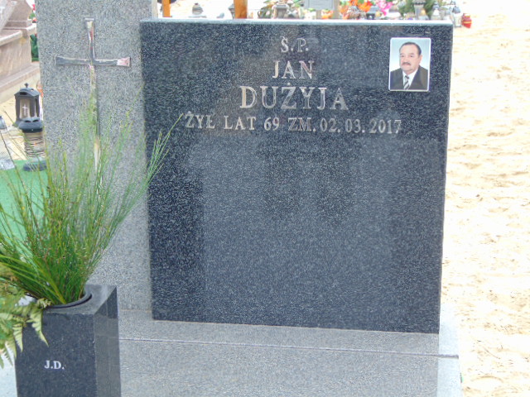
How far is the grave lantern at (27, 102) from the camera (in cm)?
657.0
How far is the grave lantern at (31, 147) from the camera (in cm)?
569.1
